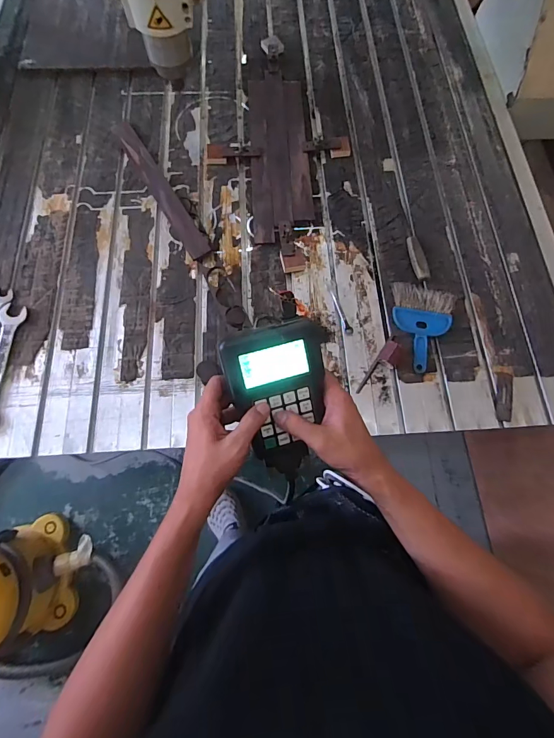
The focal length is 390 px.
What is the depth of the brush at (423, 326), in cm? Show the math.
Opposite edges: (422, 287), (422, 375)
Physical size parallel to the image plane ≈ 18.9 cm
Size in pixels = 375 − 287 = 88 px
Distance = focal length × physical size / size in pixels = 390 × 18.9 / 88 = 83.8 cm
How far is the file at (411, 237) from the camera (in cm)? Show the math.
Opposite edges: (399, 182), (427, 282)
Physical size parallel to the image plane ≈ 24.5 cm
Size in pixels = √((427 − 399)² + (282 − 182)²) = 104 px
Distance = focal length × physical size / size in pixels = 390 × 24.5 / 104 = 91.9 cm
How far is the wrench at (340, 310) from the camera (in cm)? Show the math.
Opposite edges: (330, 291), (351, 334)
Physical size parallel to the image plane ≈ 10.5 cm
Size in pixels = √((351 − 330)² + (334 − 291)²) = 48 px
Distance = focal length × physical size / size in pixels = 390 × 10.5 / 48 = 85.3 cm
